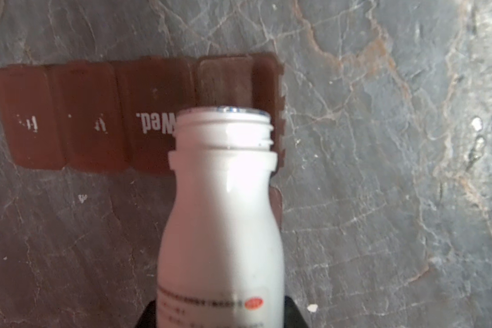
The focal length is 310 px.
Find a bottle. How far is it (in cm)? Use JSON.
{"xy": [221, 252], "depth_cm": 7.0}
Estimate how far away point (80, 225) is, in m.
0.164
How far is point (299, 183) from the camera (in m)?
0.125
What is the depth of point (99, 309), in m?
0.180
